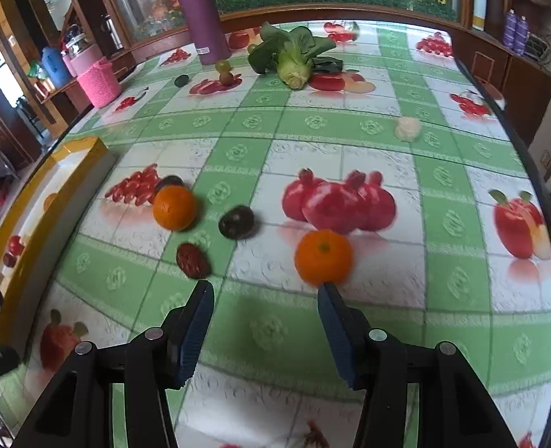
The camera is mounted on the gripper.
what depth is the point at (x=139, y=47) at ~98.7 cm
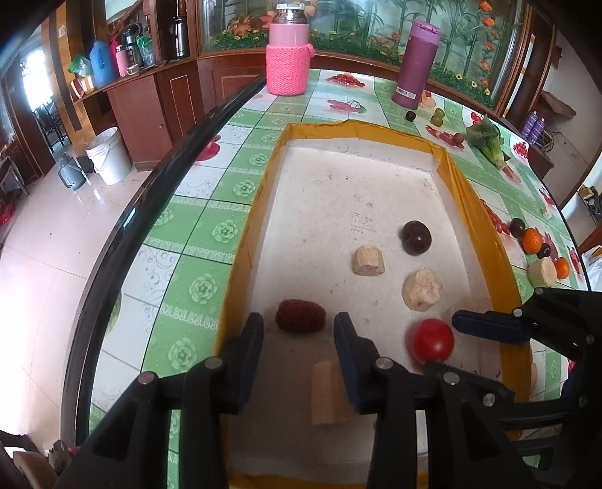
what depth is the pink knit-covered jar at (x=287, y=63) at ~28.0 cm
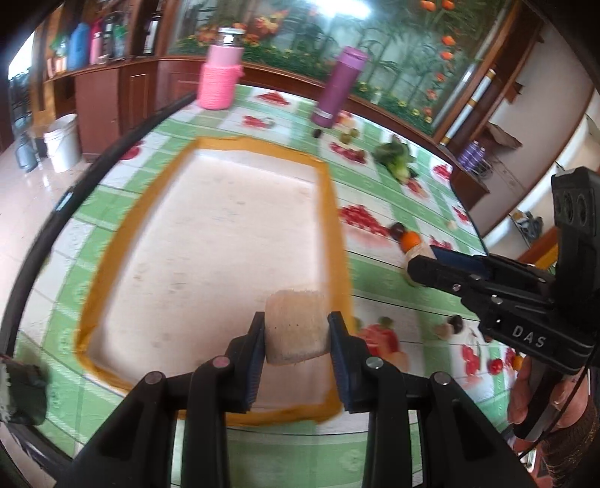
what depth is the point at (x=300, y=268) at ~22.9 cm
